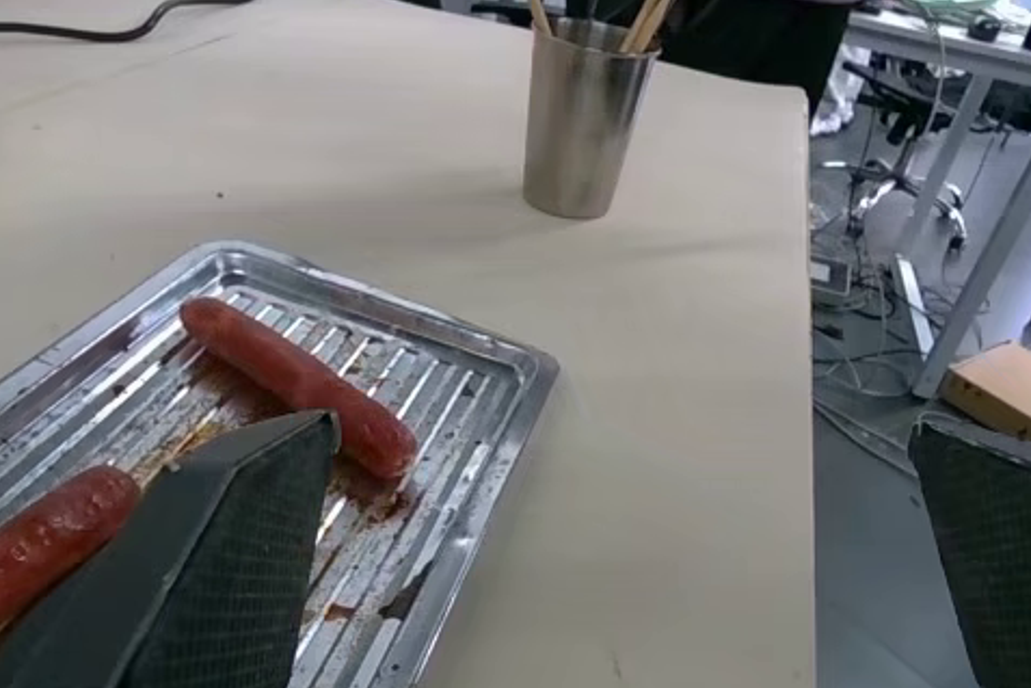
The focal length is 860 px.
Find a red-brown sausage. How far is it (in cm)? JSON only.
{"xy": [247, 345], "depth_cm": 26.8}
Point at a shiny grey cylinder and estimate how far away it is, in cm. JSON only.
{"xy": [588, 85], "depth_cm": 39.5}
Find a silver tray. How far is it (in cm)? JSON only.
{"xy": [122, 394], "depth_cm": 25.0}
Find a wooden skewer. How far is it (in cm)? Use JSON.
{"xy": [539, 9], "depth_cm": 40.8}
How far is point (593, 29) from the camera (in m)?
0.41
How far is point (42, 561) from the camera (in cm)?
19.1
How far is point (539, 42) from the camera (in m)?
0.40
